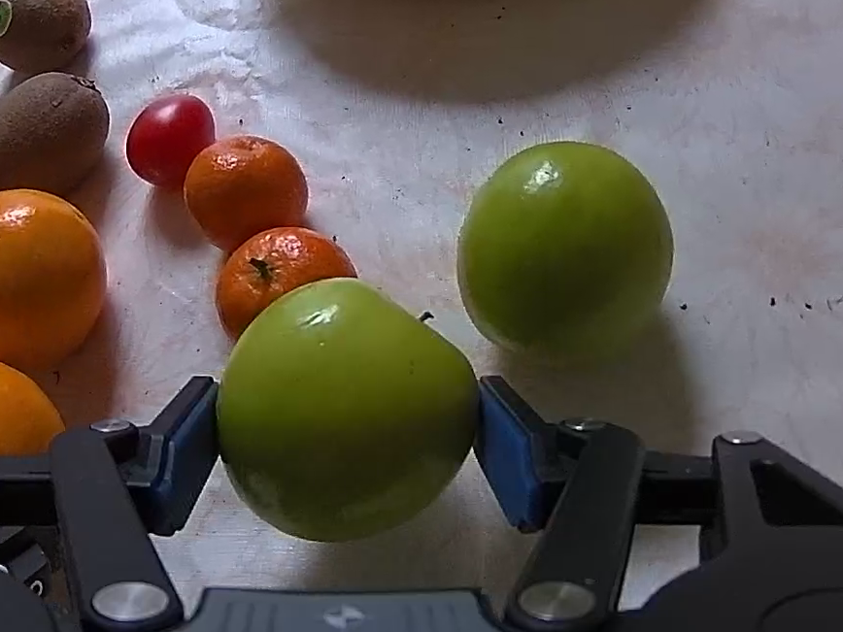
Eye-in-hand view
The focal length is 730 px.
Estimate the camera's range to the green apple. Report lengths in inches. 4.6 inches
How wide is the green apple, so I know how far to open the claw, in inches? 1.8 inches
